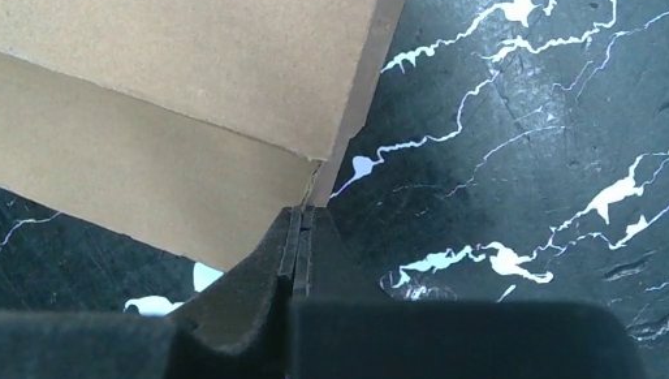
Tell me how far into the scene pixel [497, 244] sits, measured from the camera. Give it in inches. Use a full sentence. In camera coordinates, pixel [497, 244] has a depth of 7.3 inches.
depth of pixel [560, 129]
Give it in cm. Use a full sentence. Seen from the camera, pixel [560, 129] lies at a depth of 17.4 centimeters.
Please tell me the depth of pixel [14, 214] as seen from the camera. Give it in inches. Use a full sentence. From the viewpoint of this photo, pixel [14, 214] is 8.4 inches away.
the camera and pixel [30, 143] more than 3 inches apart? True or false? true
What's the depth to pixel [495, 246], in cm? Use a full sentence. The depth of pixel [495, 246] is 18.6 centimeters.
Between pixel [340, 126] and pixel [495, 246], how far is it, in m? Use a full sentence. A straight line from pixel [495, 246] to pixel [340, 126] would be 0.087 meters long.
